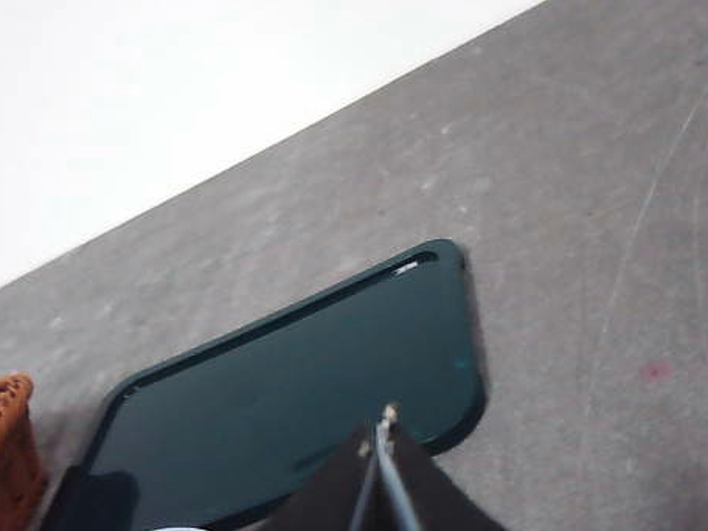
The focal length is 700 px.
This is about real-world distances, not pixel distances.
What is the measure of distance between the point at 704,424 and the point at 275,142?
62.3 cm

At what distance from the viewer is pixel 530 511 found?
0.25 metres

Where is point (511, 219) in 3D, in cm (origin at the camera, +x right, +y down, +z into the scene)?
(9.3, -2.7, 41.3)

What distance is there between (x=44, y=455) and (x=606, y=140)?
1.379 ft

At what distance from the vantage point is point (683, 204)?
34.2 cm

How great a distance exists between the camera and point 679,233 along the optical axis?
32.6 centimetres

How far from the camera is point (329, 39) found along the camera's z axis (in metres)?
0.73

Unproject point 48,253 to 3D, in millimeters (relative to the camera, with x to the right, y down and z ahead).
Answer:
(-379, -14, 890)

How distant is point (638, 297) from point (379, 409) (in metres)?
0.13

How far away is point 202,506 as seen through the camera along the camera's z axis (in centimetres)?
33.5

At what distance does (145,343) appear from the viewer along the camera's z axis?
1.772ft

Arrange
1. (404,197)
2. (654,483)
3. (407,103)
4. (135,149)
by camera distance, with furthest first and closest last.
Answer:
(135,149), (407,103), (404,197), (654,483)

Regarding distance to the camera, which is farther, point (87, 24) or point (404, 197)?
point (87, 24)

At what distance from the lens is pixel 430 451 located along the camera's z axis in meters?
0.29

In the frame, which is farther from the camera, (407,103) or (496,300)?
(407,103)

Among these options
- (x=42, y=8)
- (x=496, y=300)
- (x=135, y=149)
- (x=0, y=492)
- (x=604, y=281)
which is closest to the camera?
(x=604, y=281)

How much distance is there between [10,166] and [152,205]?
162mm

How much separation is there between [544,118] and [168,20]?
1.380 ft

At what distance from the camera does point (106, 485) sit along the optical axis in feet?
1.31

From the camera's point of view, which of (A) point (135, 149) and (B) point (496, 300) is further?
(A) point (135, 149)

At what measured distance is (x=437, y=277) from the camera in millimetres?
394

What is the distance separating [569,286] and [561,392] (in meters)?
0.07

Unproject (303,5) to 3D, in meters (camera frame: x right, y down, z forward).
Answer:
(-0.049, -0.257, 0.713)
